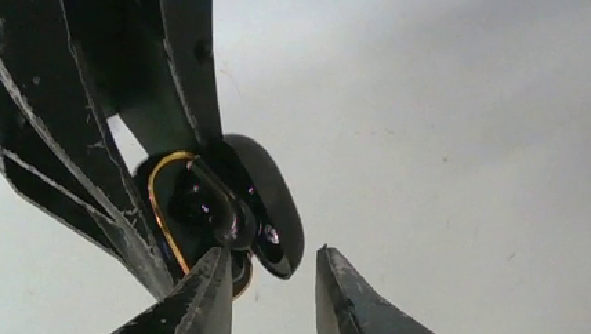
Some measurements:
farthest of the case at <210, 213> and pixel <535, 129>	pixel <535, 129>
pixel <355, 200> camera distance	515 millimetres
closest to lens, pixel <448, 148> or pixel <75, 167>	pixel <75, 167>
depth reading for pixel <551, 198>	565 millimetres
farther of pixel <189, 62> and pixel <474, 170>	pixel <474, 170>
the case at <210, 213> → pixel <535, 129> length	476 millimetres
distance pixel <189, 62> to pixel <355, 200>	346 millimetres
